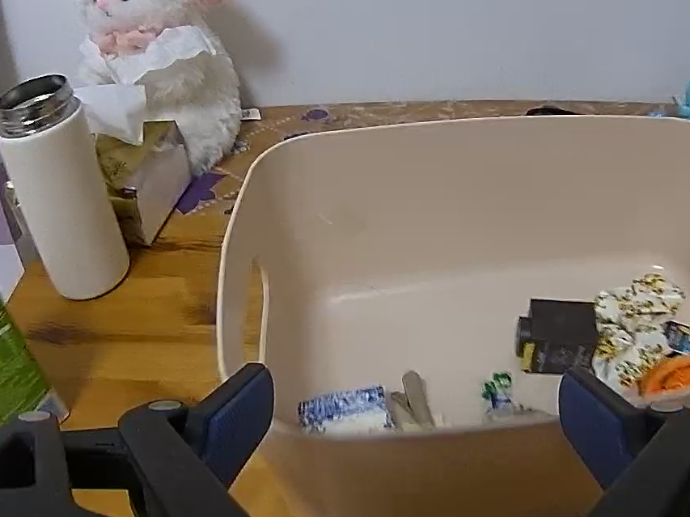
Which way across the photo must the black box located at (556, 347) be dragged so that it reaches the blue-white packet? Answer right or left.
Left
To get the tissue box located at (151, 181) over to the blue-white packet, would it have to go right or left in the image?
Right
I need the white thermos at the blue-white packet. Do I move it left or right in the picture?
Right
If the robot picked up the plush lamb, would it need to carry it left or right to reach the blue-white packet?
Right
Please say which way the beige plastic basket located at (580, 157) must be moved horizontally for it to be centred in this photo.
Left
To put the blue-white packet at the beige plastic basket located at (580, 157), which way in the frame must it move? Answer with up or down.
Up
